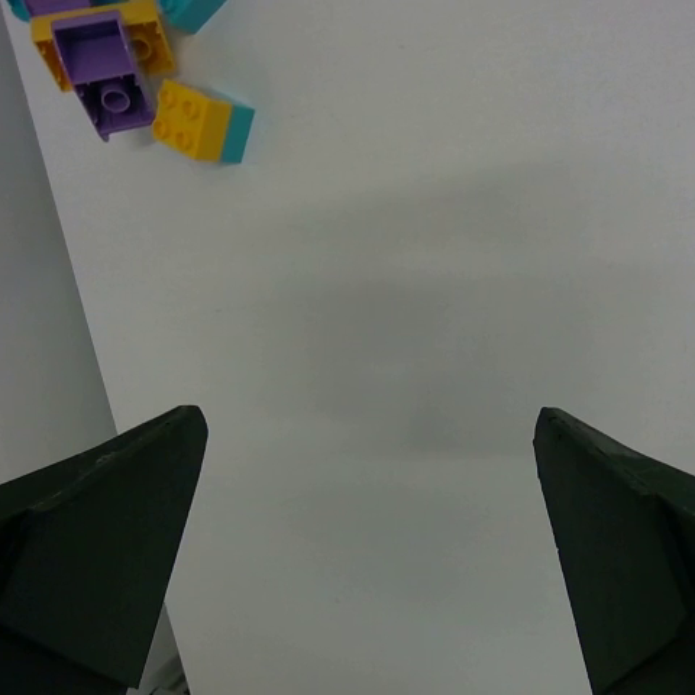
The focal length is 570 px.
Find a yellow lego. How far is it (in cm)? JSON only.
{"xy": [193, 122], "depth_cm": 28.7}
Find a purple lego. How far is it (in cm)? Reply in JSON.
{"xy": [93, 47], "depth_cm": 27.0}
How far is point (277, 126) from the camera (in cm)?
31.0
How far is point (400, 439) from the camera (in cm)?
32.5
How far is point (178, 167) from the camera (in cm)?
34.6
